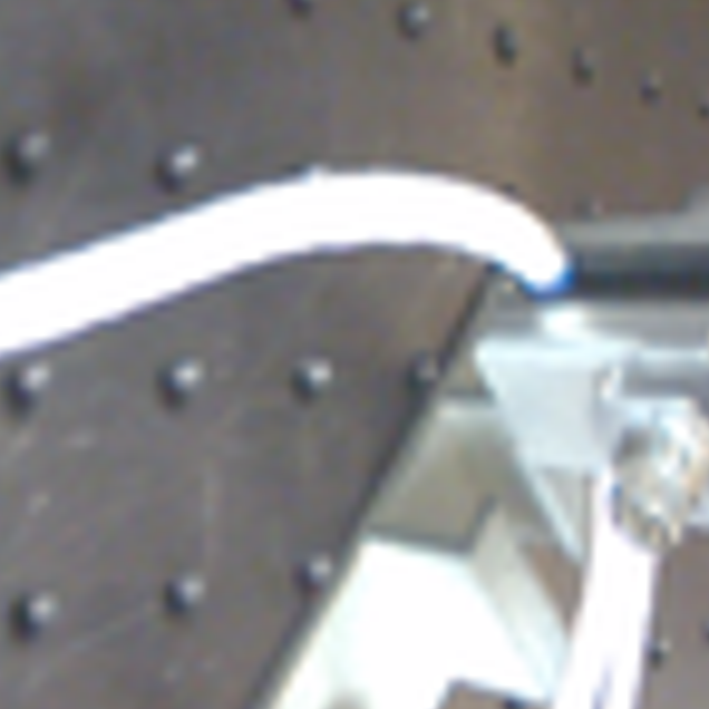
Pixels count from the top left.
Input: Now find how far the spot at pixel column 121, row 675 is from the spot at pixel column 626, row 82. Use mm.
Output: Just about 148 mm.
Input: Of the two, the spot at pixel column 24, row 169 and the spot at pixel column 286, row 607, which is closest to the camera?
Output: The spot at pixel column 24, row 169.
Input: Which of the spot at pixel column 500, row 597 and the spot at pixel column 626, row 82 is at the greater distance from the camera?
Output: The spot at pixel column 626, row 82 lies farther out.
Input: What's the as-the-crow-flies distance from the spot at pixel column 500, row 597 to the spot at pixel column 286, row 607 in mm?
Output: I get 35 mm.
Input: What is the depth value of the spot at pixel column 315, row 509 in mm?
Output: Roughly 168 mm.
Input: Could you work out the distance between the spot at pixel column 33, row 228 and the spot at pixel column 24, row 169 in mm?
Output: Roughly 6 mm.
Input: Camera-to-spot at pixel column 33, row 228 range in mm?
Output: Around 138 mm.
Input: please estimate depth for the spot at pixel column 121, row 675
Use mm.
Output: It's about 145 mm away.
